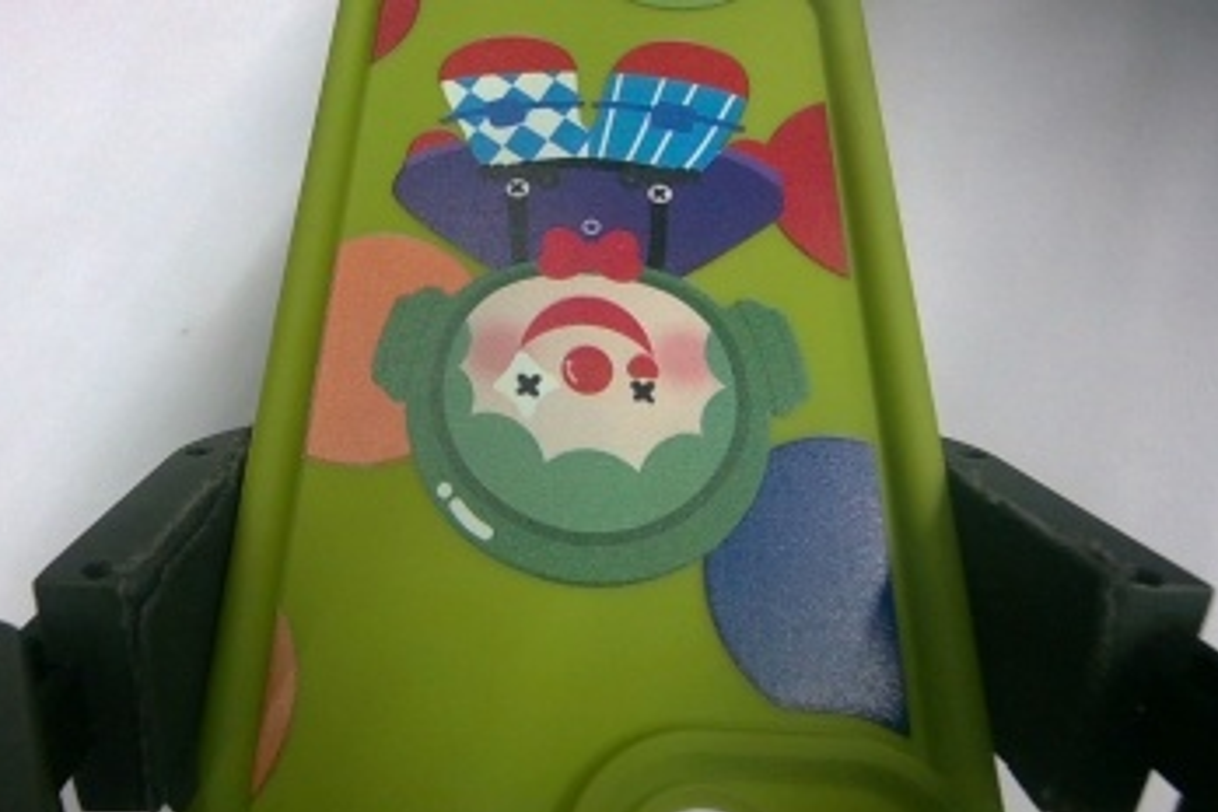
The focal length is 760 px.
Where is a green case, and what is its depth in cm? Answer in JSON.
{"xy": [593, 621], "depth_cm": 6.8}
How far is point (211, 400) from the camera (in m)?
0.17
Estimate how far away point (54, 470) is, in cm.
16.7
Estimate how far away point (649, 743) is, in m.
0.06
